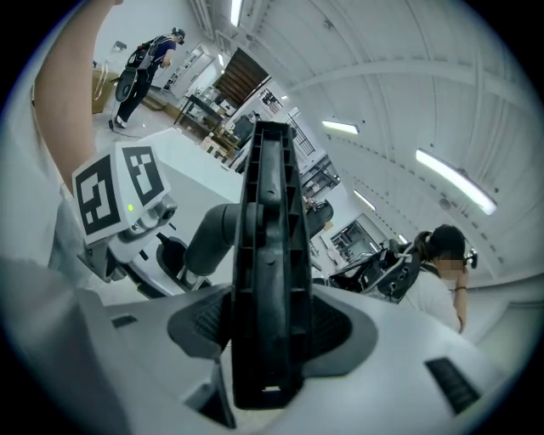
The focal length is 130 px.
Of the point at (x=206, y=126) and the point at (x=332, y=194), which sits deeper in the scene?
point at (x=332, y=194)
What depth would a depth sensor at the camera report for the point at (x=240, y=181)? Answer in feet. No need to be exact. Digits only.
5
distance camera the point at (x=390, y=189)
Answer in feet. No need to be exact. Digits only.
9
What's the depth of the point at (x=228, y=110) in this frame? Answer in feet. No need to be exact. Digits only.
10
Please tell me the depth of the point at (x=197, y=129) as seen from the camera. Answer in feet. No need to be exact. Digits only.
9
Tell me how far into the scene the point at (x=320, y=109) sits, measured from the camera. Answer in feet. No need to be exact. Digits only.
9
